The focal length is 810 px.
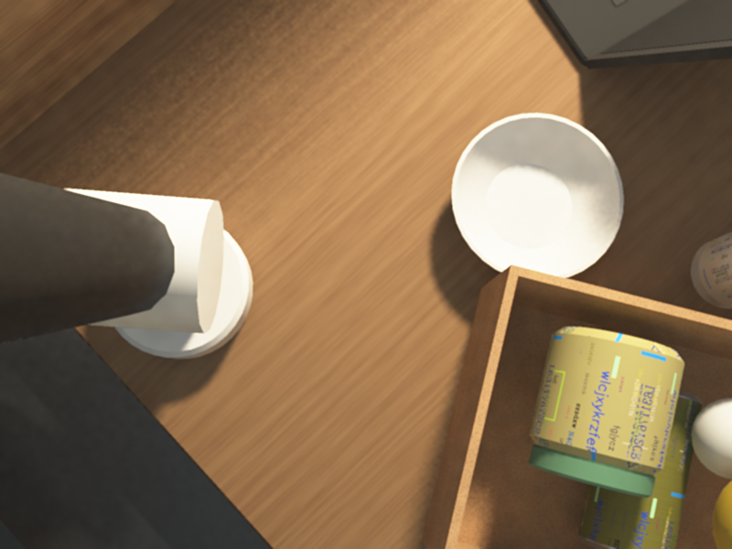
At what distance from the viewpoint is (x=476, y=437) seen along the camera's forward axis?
0.51 m

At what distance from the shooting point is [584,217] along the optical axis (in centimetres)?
64.5

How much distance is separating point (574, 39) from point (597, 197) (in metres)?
0.14

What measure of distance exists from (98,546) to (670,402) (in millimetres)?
388

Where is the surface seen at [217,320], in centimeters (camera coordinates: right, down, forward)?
(-11.1, 3.4, 60.2)

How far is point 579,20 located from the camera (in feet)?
2.19

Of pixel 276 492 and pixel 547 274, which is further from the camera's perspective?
pixel 276 492

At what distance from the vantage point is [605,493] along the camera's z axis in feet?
1.87

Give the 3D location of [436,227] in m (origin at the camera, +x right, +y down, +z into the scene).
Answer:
(0.057, -0.038, 0.652)

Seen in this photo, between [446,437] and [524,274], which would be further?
[446,437]

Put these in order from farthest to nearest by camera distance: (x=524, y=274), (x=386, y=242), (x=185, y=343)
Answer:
1. (x=386, y=242)
2. (x=185, y=343)
3. (x=524, y=274)

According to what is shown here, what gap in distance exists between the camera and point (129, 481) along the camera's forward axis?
27.94 inches

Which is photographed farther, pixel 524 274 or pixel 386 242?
pixel 386 242

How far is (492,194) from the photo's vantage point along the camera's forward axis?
0.65 m

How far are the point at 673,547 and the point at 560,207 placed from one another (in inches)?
10.51

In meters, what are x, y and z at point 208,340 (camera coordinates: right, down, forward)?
(-0.117, 0.049, 0.600)

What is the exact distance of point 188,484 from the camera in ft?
2.87

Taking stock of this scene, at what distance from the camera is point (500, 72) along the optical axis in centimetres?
67.2

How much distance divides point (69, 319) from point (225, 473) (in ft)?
1.06

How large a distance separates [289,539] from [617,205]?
1.174ft

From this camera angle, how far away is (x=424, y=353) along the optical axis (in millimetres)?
636

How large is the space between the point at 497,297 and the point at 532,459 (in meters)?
0.11

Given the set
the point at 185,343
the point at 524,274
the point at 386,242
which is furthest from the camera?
the point at 386,242
